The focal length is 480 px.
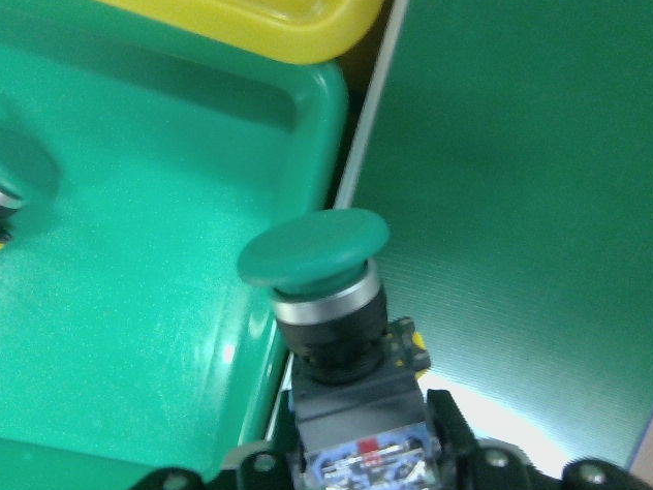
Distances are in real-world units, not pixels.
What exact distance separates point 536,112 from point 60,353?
0.245m

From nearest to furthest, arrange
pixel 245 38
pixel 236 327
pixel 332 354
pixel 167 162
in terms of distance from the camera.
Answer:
pixel 332 354 < pixel 245 38 < pixel 167 162 < pixel 236 327

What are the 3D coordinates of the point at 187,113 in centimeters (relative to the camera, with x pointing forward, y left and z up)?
(22.6, 6.5, 6.2)

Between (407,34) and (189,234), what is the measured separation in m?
0.138

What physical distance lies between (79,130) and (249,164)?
0.079 m

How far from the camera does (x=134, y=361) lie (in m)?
0.249

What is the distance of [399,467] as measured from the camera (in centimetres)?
12.5

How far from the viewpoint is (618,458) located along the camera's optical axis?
0.203 meters

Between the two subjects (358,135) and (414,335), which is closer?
(414,335)

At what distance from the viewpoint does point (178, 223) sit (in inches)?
9.31

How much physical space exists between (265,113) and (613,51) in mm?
144

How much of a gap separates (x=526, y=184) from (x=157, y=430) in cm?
22.0

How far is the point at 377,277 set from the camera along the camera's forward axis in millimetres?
128

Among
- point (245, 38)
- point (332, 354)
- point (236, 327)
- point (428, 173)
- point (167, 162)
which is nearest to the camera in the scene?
point (332, 354)

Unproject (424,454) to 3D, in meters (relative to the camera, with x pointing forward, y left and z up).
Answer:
(0.125, -0.025, -0.055)

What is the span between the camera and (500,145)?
0.172 metres

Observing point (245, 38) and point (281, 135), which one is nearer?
point (245, 38)

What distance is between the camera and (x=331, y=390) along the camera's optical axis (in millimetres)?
127

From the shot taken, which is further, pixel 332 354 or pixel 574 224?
pixel 574 224

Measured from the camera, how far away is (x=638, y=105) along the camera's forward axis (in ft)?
0.569

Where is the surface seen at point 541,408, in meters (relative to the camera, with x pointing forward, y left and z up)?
(0.195, -0.088, -0.067)

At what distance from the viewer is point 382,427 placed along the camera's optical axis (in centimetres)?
12.3

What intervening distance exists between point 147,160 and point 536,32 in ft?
0.569
